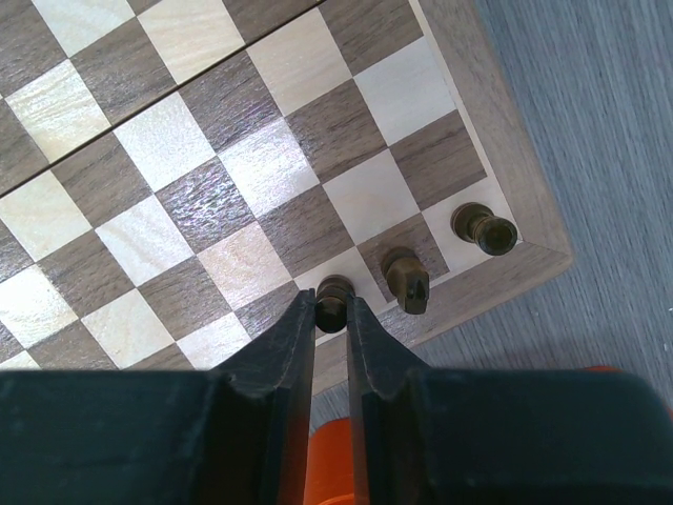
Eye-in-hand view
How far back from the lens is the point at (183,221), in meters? Around 0.170m.
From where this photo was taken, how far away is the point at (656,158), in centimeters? Around 19.2cm.
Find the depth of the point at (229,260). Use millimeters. Around 174mm.
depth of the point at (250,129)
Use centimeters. Around 16.1cm.
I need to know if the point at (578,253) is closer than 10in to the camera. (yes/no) Yes.
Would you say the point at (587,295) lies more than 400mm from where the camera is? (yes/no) No.
